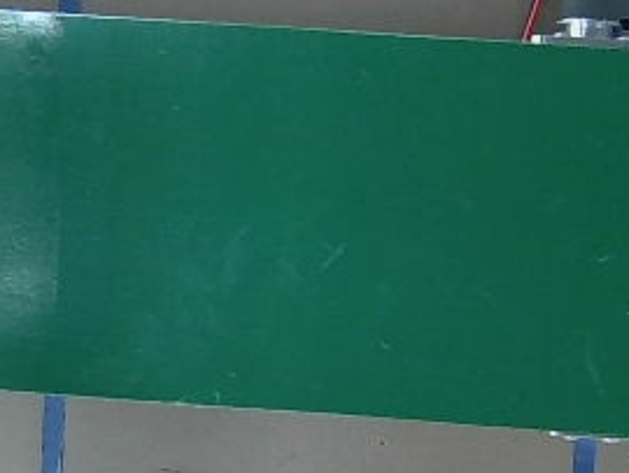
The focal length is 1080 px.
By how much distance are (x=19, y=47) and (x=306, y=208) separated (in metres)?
0.127

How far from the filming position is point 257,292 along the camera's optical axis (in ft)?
1.391

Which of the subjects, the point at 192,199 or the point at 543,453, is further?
the point at 543,453

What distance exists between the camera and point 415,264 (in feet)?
1.367

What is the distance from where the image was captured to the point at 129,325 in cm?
42.9

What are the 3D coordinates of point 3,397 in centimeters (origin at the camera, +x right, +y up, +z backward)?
(-14.3, -7.4, -50.8)

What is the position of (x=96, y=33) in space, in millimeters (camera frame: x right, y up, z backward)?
(-84, 78, -431)

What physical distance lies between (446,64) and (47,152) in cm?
15.9

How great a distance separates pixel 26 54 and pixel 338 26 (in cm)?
13.5

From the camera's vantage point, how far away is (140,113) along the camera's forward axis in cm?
43.0

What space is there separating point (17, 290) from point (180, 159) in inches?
3.24

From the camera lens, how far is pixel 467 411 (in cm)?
41.2

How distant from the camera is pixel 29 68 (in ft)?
1.425

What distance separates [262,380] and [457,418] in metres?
0.078

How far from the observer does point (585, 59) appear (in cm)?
40.8

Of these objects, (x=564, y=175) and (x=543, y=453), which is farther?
(x=543, y=453)

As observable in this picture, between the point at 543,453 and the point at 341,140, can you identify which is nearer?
the point at 341,140

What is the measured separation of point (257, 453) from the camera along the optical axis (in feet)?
1.621

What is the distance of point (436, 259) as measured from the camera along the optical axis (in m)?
0.416

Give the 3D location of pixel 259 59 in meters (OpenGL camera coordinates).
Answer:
(-0.021, 0.068, -0.424)

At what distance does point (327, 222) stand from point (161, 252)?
0.066 m
